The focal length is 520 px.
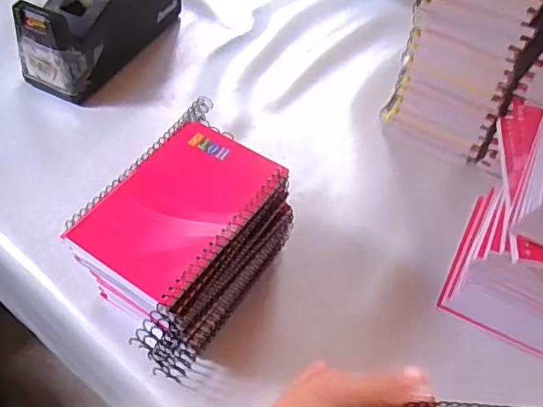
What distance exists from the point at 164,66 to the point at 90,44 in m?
0.088

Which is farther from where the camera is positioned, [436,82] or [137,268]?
[436,82]

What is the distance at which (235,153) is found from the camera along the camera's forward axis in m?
0.363

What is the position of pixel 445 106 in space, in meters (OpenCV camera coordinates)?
(0.155, -0.087, 0.502)

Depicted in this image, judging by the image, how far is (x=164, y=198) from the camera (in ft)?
1.082

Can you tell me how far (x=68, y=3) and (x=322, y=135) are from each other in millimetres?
286

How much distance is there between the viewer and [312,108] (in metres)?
0.553

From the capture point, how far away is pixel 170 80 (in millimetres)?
558

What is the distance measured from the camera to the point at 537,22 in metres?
0.418

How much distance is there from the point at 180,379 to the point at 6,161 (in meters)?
0.269

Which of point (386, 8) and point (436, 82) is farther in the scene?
point (386, 8)

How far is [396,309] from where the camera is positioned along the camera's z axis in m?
0.413

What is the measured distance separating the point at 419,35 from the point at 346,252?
0.198 m

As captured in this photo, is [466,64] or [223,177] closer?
[223,177]

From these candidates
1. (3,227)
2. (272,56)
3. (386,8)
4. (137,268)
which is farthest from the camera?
(386,8)

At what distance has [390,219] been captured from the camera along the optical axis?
0.469 m

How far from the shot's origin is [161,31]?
60.2cm

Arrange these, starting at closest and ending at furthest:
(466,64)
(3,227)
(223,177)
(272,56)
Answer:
(223,177)
(3,227)
(466,64)
(272,56)

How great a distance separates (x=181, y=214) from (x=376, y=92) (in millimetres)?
326

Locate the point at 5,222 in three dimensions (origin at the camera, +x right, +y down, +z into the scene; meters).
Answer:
(-0.226, 0.016, 0.422)

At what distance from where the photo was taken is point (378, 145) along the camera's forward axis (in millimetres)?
525

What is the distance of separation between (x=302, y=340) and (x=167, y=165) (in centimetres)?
16.3

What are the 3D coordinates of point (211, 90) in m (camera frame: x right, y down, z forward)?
(-0.065, -0.120, 0.560)
